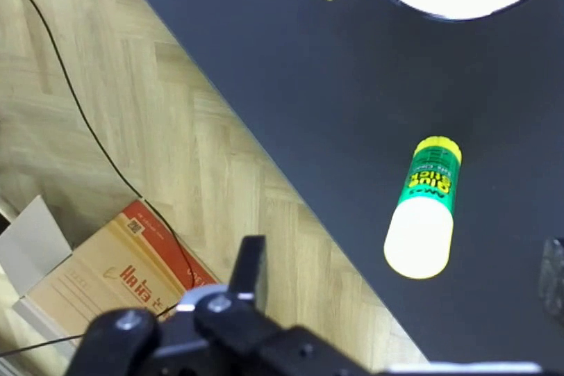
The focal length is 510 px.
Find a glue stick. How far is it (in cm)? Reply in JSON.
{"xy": [421, 224], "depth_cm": 24.4}
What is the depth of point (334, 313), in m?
1.41
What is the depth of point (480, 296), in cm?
37.6
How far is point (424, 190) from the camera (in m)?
0.27
